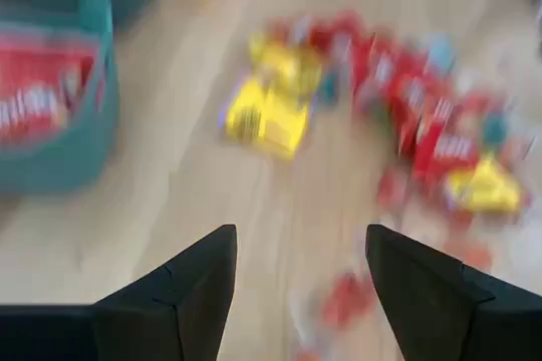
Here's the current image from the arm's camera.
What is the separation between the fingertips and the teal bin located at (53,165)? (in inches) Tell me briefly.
7.1 inches in a straight line.
